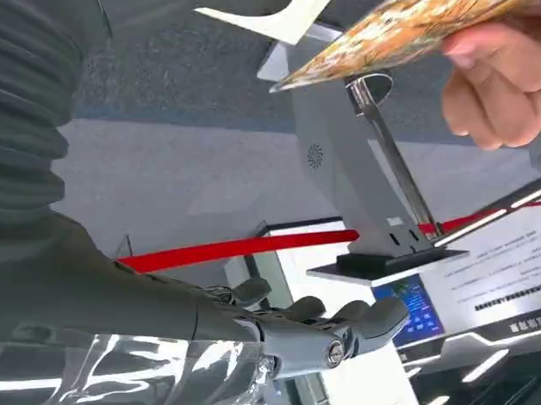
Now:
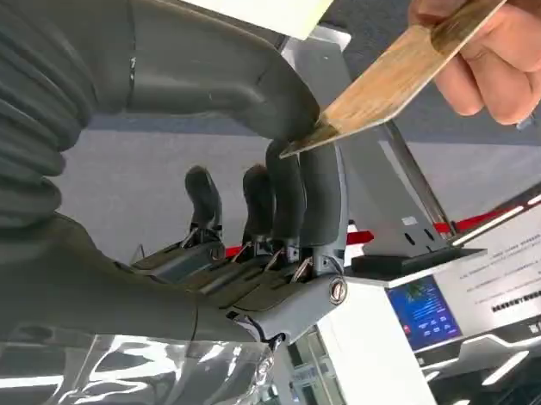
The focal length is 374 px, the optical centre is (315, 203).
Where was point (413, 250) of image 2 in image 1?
[397, 250]
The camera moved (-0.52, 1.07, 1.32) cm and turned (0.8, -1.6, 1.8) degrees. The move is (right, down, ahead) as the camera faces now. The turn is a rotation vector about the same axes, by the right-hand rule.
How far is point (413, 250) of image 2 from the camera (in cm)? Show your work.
In image 1: (397, 250)
Lens distortion: small
Without the rotation = (397, 250) rotated by (-0.8, 1.6, -1.8) degrees = (410, 253)
Disparity in x = 410 − 413 = -3 px, too small to triangulate
Estimated depth ≈ 111.3 cm
